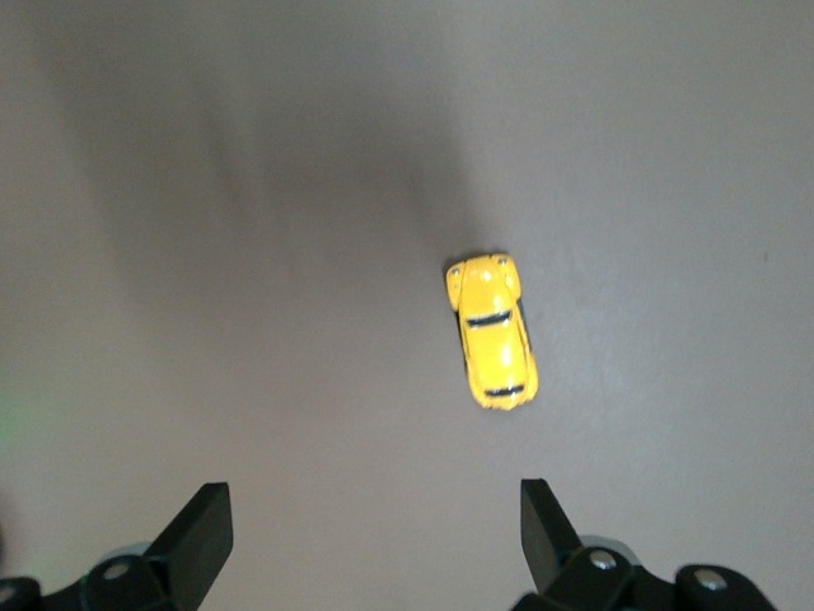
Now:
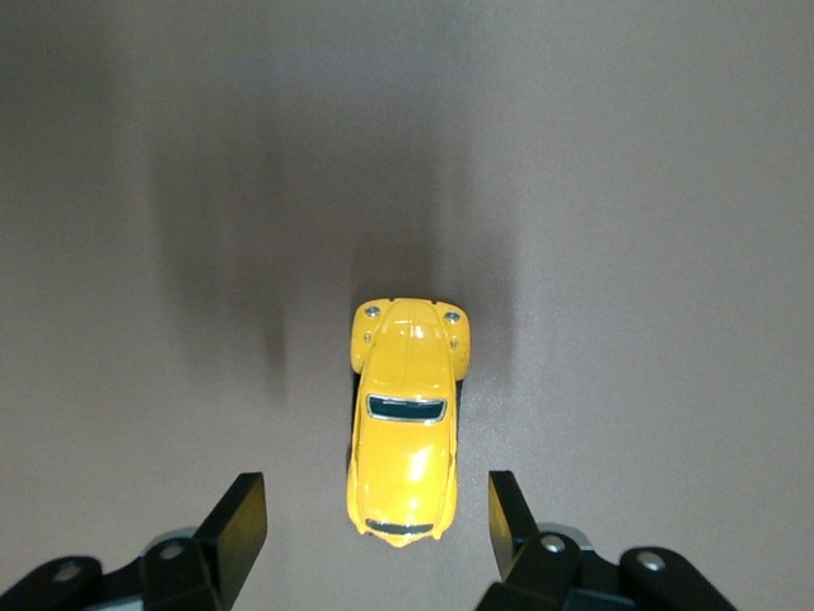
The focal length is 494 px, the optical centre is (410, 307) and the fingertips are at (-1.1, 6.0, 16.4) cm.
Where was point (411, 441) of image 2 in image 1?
[497, 337]
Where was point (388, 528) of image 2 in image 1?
[499, 394]
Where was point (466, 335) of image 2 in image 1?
[513, 270]
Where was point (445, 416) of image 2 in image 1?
[514, 317]
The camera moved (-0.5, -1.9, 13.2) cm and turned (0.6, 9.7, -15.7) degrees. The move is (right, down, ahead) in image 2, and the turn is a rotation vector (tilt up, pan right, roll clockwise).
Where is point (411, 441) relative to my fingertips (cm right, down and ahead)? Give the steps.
In image 1: (497, 337)
Lens distortion: small
Corrected for the turn = (497, 337) rotated by (-0.6, -9.7, 15.7) degrees = (402, 353)
Shift in y = 353 - 441 = -88 px
Pixels from centre = 353 - 307 = 46 px
Depth = (focal length * move down - pixels from centre * move ahead) / shift = (494 * (-1.9) - 46 * 13.2) / (-88) = (-938.6 - 607.2) / (-88) = -1545.8 / (-88) = 17.6 cm
Right of the camera = (x - centre x) * depth / focal length = (411 - 410) * 17.6 / 494 = 0.0 cm
Down from the camera = (y - centre y) * depth / focal length = (441 - 307) * 17.6 / 494 = 4.8 cm
From the fingertips = (right, down, depth) - fingertips = (0.0, 4.8, 17.6) - (-1.1, 6.0, 16.4) = (1.1, -1.2, 1.2) cm
Between the fingers? maybe
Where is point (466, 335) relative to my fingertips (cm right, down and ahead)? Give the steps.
In image 1: (513, 270)
Lens distortion: small
Corrected for the turn = (513, 270) rotated by (-0.6, -9.7, 15.7) degrees = (434, 293)
Shift in y = 293 - 335 = -42 px
Pixels from centre = 293 - 307 = -14 px
Depth = (focal length * move down - pixels from centre * move ahead) / shift = (494 * (-1.9) - (-14) * 13.2) / (-42) = (-938.6 - (-184.8)) / (-42) = -753.8 / (-42) = 17.9 cm
Right of the camera = (x - centre x) * depth / focal length = (466 - 410) * 17.9 / 494 = 2.0 cm
Down from the camera = (y - centre y) * depth / focal length = (335 - 307) * 17.9 / 494 = 1.0 cm
From the fingertips = (right, down, depth) - fingertips = (2.0, 1.0, 17.9) - (-1.1, 6.0, 16.4) = (3.1, -5.0, 1.5) cm
Between the fingers? no
